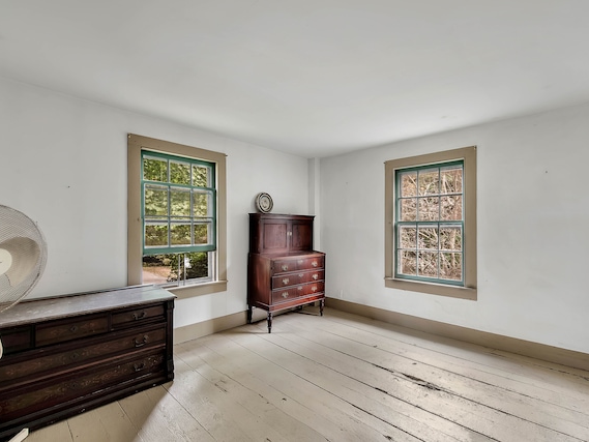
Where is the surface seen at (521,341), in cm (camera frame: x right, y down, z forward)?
(242, 128, 303)

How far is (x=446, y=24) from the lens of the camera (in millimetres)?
1661

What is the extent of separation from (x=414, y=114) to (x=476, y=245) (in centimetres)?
169

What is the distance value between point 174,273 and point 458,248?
3458mm

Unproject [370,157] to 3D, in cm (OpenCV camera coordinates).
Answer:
(115, -95, 433)

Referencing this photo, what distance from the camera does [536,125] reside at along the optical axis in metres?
2.95

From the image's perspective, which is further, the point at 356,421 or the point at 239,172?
the point at 239,172

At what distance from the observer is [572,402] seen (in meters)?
2.22

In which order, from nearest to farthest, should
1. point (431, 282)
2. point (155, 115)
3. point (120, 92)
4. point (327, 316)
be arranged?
1. point (120, 92)
2. point (155, 115)
3. point (431, 282)
4. point (327, 316)

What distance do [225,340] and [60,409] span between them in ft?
5.29

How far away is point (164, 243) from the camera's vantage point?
3.32 m

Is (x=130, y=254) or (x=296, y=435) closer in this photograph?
(x=296, y=435)

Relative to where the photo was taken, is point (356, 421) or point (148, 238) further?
point (148, 238)

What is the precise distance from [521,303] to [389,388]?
1.82 meters

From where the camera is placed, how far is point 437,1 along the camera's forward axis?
149cm

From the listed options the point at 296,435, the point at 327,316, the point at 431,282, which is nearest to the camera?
the point at 296,435

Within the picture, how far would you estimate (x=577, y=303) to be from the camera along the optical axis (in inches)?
108

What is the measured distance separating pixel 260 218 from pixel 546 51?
3.16 meters

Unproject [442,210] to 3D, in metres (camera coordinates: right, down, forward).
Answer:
(1.90, -0.13, 3.67)

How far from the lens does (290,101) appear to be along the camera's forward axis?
108 inches

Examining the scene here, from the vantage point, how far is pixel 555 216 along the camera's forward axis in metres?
2.85

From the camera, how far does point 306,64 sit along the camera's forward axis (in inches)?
83.0

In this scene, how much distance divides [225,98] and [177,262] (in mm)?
1948
